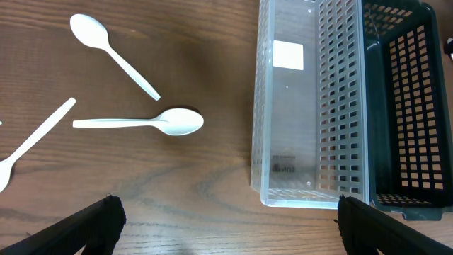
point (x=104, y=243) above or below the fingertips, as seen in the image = below
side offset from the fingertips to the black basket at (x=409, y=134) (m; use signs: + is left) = -0.277
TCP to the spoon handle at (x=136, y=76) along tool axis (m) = 0.246
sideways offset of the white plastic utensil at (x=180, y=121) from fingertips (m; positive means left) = +0.065
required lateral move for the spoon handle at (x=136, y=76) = left
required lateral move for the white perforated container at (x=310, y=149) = right
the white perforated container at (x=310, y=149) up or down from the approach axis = down
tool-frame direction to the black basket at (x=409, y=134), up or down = down
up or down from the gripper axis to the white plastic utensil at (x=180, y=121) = down
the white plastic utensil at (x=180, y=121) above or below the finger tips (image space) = above
